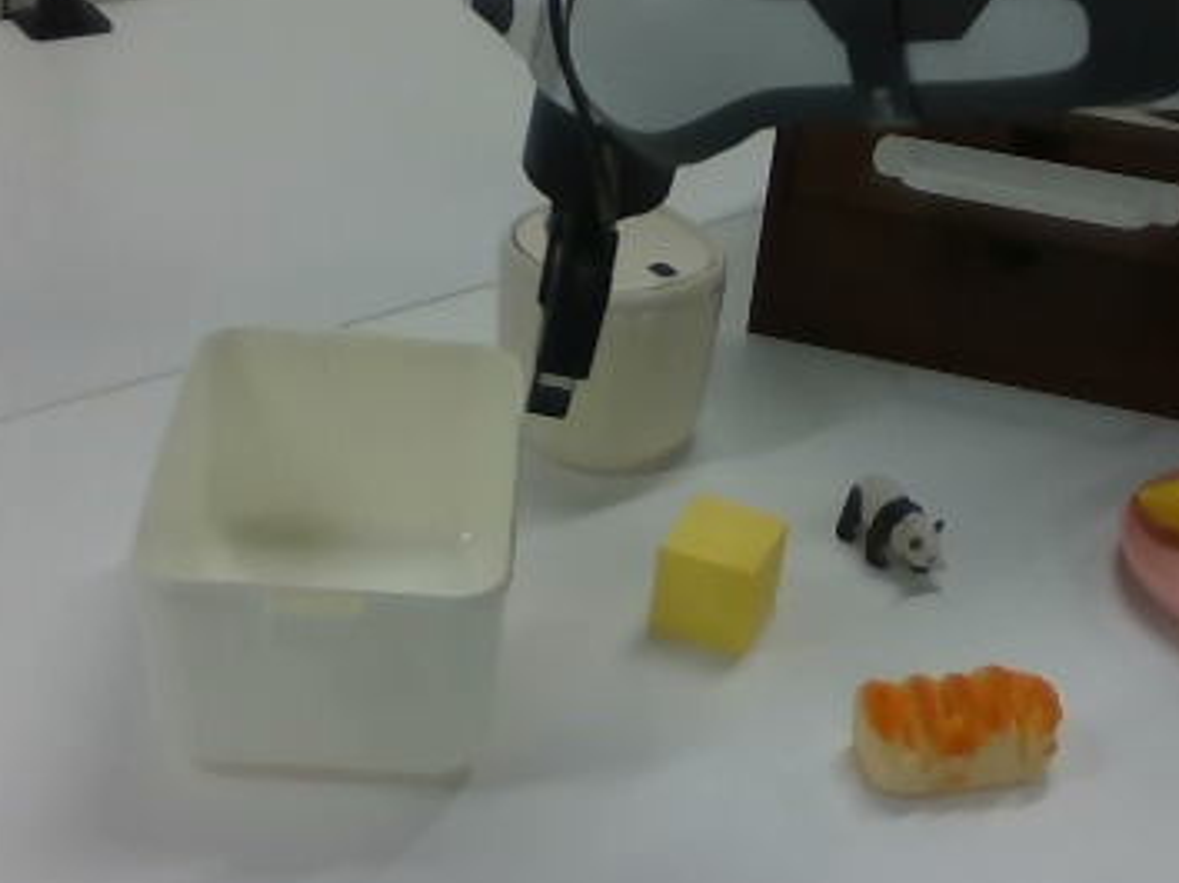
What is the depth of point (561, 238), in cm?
98.2
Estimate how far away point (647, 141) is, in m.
0.79
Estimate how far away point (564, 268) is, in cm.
94.4
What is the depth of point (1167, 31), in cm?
66.2
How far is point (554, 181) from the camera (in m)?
0.95
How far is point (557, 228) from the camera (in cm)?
98.7
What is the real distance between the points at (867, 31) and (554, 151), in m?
0.26
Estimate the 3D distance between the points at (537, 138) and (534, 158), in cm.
1.1
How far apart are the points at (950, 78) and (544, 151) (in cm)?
28.8
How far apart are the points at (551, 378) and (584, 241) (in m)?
0.07
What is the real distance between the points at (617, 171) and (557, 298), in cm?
6.5
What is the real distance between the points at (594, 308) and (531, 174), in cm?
7.2
